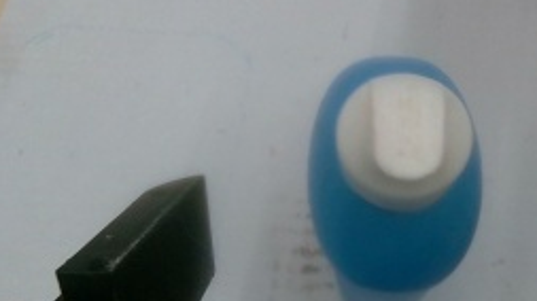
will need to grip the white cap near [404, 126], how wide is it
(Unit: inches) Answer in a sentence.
The white cap near [404, 126] is roughly 1.2 inches across.

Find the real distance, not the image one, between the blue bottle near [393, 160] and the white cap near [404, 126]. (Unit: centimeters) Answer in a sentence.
The actual distance between the blue bottle near [393, 160] and the white cap near [404, 126] is close to 0.8 centimeters.

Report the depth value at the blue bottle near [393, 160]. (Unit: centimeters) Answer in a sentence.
The estimated depth of the blue bottle near [393, 160] from the camera is 9.9 centimeters.

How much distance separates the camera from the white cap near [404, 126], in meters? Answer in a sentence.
The distance from the camera to the white cap near [404, 126] is 0.101 meters.

